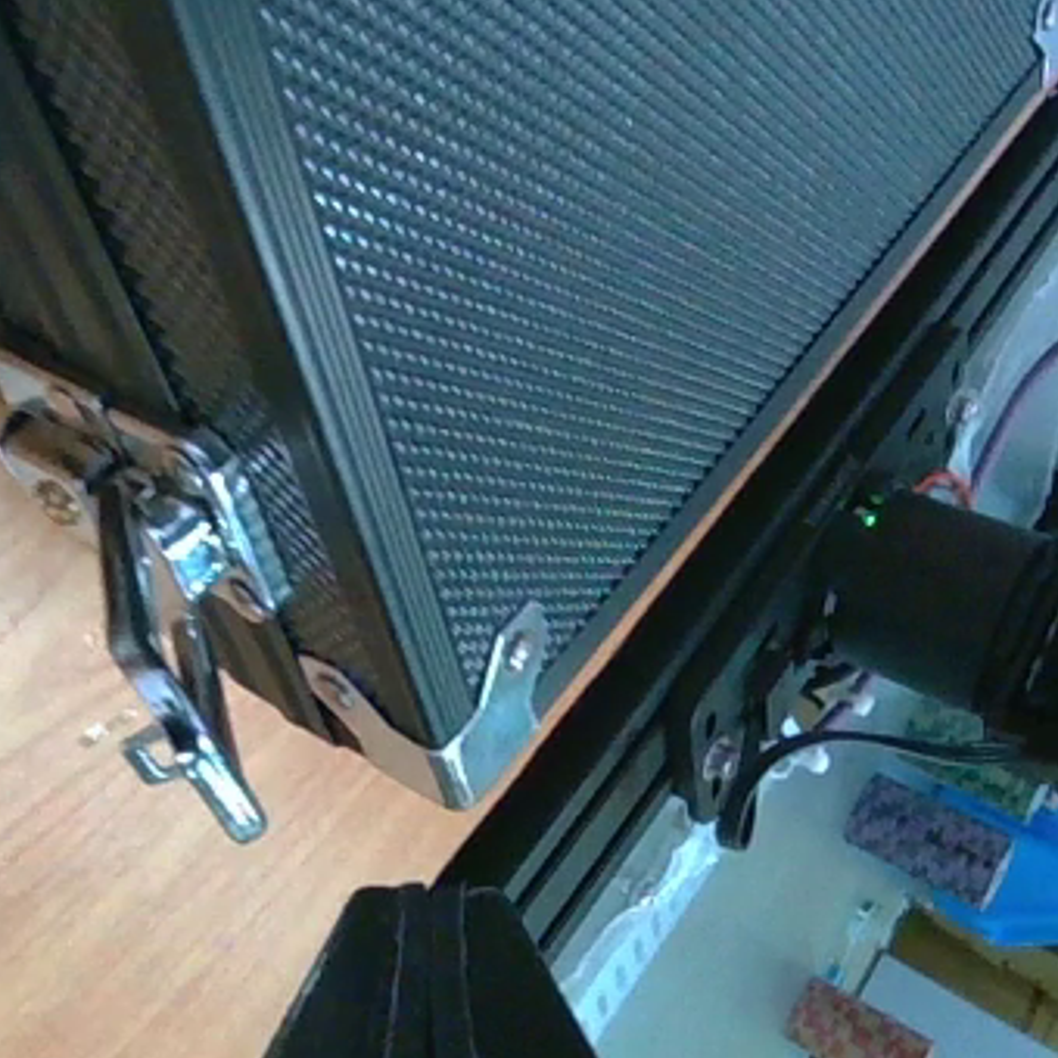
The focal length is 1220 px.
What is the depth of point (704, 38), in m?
0.138
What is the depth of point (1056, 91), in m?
0.505
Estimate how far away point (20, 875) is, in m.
0.180
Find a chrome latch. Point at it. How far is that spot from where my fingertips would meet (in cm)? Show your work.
Where the fingertips would meet: pixel (433, 961), depth ≈ 9.5 cm
Chrome latch: pixel (163, 499), depth ≈ 12.6 cm
Ahead = object depth - fingertip depth = 12.6 - 9.5 = 3.1 cm
Right of the fingertips ≈ -2.8 cm
Down from the fingertips ≈ -3.7 cm
Distance = sqrt(ahead^2 + right^2 + down^2) = sqrt(3.1^2 + (-2.8)^2 + (-3.7)^2) = 5.6 cm
